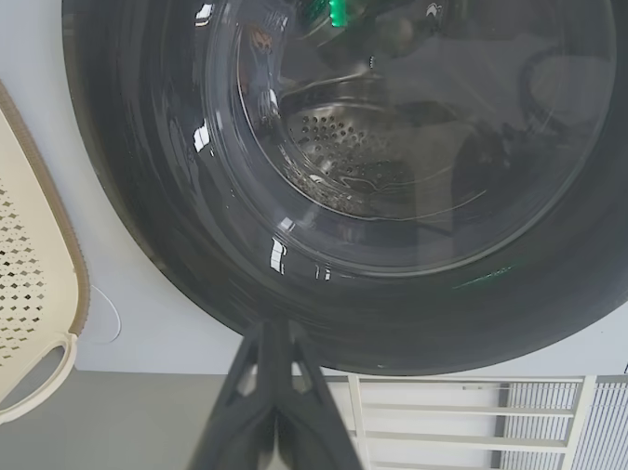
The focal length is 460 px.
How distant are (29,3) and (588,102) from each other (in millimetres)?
421

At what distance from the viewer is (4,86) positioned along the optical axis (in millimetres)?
376

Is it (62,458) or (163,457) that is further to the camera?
(163,457)

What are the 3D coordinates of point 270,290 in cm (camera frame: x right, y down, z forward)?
(-3.9, 5.0, 41.0)

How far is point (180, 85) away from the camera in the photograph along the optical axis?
0.347 metres

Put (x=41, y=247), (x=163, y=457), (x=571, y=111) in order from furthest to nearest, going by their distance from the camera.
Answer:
(x=163, y=457) → (x=41, y=247) → (x=571, y=111)

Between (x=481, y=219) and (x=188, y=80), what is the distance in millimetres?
261

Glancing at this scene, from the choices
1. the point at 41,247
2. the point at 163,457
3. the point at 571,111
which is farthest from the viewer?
the point at 163,457

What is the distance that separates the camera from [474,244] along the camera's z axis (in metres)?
0.388

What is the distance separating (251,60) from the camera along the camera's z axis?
0.365m

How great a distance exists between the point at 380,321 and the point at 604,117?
22.6cm

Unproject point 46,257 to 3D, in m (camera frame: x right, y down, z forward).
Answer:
(-0.272, 0.023, 0.445)

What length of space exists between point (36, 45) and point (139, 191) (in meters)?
0.144

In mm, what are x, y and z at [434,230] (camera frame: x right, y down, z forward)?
(105, -3, 404)

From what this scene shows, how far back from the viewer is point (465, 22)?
33.1 centimetres

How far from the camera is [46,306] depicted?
1.463 feet

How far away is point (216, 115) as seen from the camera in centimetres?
38.7

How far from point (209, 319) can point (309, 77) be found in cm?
27.4

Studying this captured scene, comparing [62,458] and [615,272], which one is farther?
[62,458]

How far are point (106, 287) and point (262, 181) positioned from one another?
221mm

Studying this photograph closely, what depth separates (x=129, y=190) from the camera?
0.374 metres

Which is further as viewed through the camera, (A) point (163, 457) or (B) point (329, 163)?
(A) point (163, 457)

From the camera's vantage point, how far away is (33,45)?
14.11 inches
